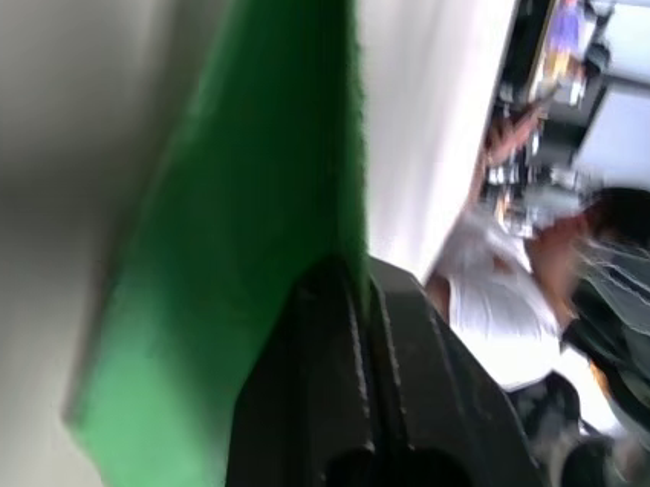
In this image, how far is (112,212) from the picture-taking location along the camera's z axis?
0.081 metres

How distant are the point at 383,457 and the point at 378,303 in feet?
0.063

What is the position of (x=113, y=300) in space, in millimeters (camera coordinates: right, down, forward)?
(-30, 8, 86)

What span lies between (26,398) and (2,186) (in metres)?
0.031

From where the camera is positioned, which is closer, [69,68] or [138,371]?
[69,68]

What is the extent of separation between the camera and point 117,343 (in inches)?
3.47

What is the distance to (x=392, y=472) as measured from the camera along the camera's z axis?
6.2cm

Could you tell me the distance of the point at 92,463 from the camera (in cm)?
9.1

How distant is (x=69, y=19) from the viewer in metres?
0.067

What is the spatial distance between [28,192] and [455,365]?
0.175 ft

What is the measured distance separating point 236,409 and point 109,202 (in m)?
0.034

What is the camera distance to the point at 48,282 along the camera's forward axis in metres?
0.076

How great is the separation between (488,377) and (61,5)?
0.064 meters

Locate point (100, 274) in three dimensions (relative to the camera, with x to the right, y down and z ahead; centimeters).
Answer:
(-3.1, 0.4, 8.2)

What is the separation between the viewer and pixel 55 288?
0.254ft

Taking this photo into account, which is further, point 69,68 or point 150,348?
point 150,348

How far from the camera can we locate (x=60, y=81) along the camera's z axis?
6.8 centimetres

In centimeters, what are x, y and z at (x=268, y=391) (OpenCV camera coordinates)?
(-0.6, 1.6, 6.6)

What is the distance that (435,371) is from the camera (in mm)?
67
